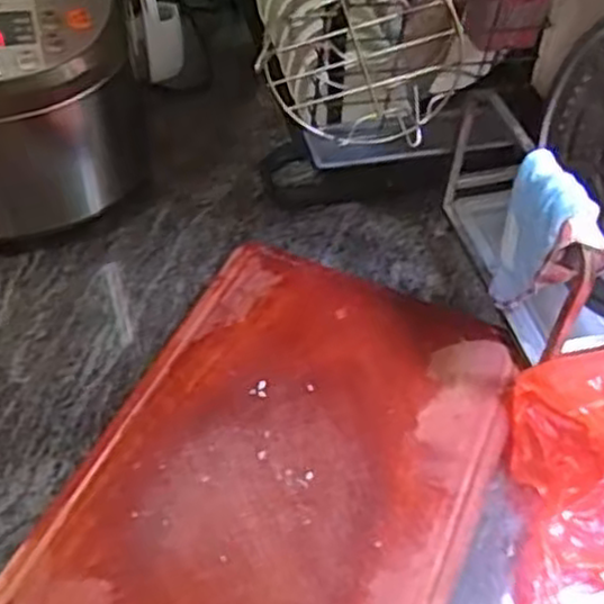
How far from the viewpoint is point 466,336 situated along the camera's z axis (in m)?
0.69

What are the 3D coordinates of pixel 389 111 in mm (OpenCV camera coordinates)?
(74, -162, 686)

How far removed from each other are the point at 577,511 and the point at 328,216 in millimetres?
370

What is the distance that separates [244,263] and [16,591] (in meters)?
0.33

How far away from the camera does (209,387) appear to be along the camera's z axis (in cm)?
64.2

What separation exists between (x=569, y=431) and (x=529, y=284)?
13.6cm

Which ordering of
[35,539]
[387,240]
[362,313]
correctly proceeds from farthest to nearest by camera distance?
[387,240], [362,313], [35,539]

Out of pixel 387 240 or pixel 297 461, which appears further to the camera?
pixel 387 240

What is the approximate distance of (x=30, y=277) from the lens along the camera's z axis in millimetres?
745

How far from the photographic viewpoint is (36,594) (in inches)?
20.85

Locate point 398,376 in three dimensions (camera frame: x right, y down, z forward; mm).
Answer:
(79, 61, 661)

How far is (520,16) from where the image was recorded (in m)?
0.66

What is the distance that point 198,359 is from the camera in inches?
25.99

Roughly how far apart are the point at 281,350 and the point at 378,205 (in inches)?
9.27

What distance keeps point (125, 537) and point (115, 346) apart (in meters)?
0.19

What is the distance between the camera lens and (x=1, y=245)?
0.76 metres

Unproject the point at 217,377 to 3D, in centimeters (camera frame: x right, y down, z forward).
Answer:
(-6.9, 6.1, 64.9)

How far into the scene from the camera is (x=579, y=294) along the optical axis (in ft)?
1.93

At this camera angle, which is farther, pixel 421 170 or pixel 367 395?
pixel 421 170

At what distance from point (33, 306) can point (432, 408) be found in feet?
1.21

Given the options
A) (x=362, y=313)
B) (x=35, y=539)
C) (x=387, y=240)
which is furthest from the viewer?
(x=387, y=240)

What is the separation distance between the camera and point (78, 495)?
0.57 meters

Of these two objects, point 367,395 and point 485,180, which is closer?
point 367,395
